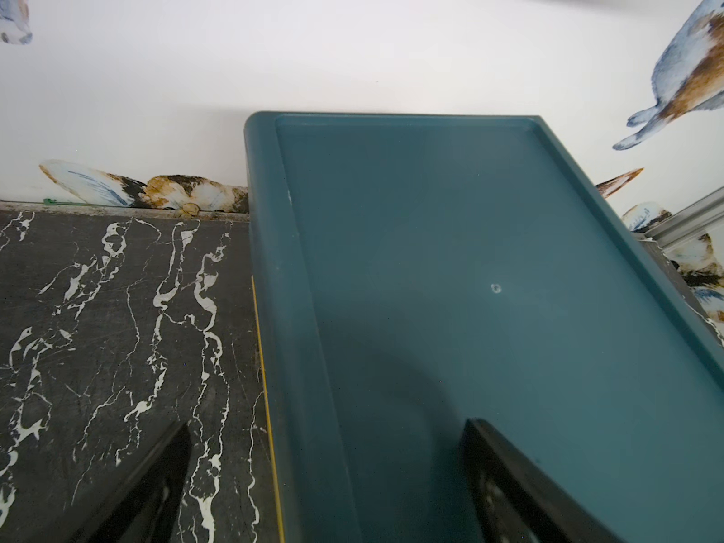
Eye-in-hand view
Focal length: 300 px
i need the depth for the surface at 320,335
Around 10.2 centimeters

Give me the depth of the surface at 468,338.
Around 11.9 centimeters

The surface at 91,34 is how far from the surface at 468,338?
Around 32.7 centimeters

